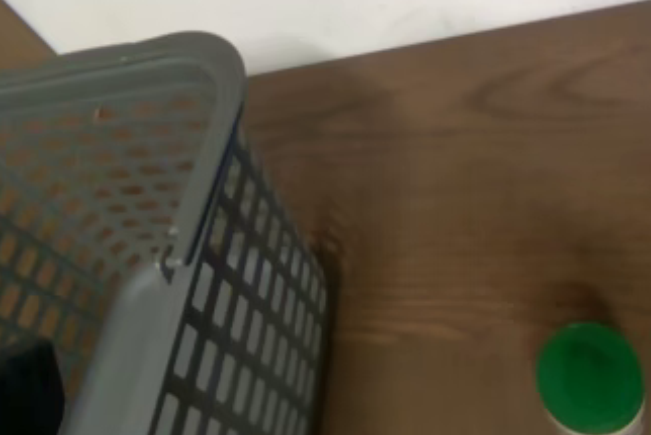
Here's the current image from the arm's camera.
To grasp the green-lidded jar, the jaws have to slide right.
Looking down the gripper's axis, the fingertips are behind the green-lidded jar by 24.1 centimetres.
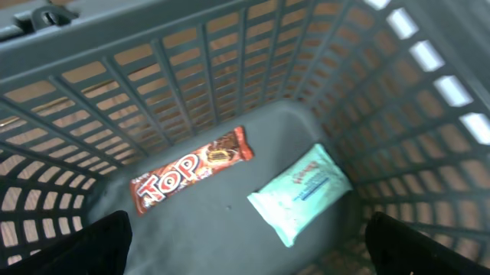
To grasp the packet at x=311, y=184, the jaws have to slide right.
Looking down the gripper's axis, the fingertips are behind the grey basket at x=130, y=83 by 13.4 centimetres.
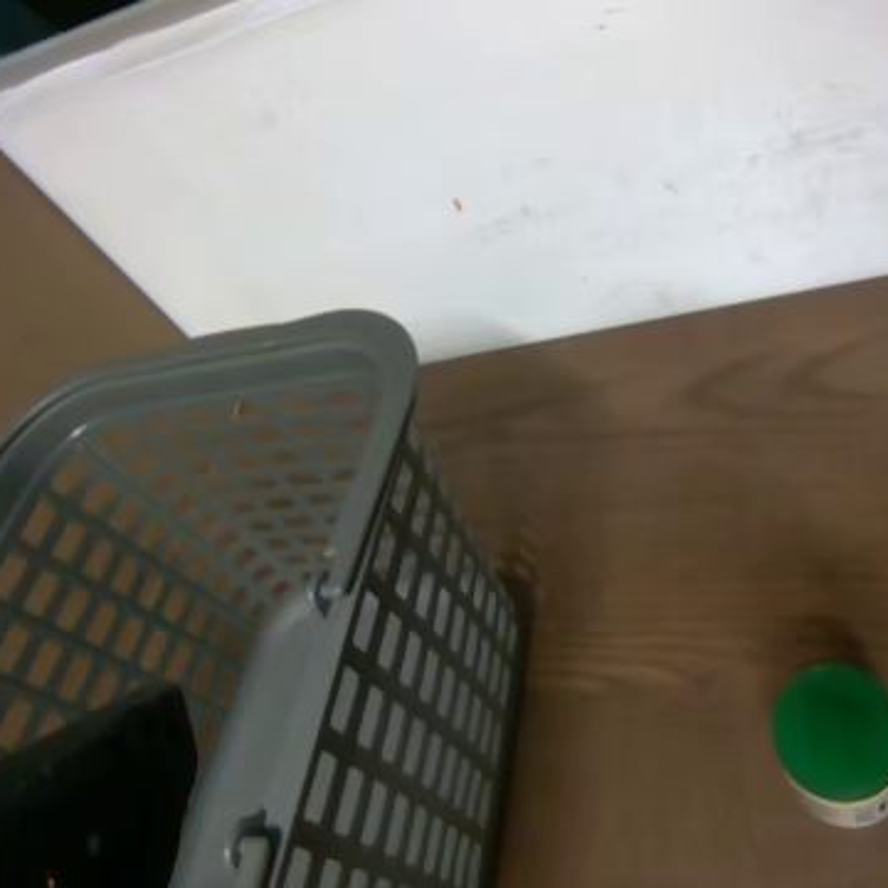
To grasp the green-lidded jar, the jaws have to slide right.
Looking down the gripper's axis, the fingertips are behind the green-lidded jar by 24.0 centimetres.
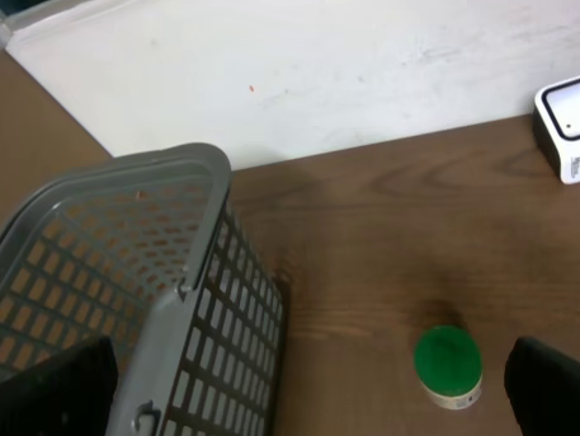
To grasp the green-lidded jar, the jaws have to slide right.
Looking down the gripper's axis, the fingertips are behind the green-lidded jar by 24.1 centimetres.
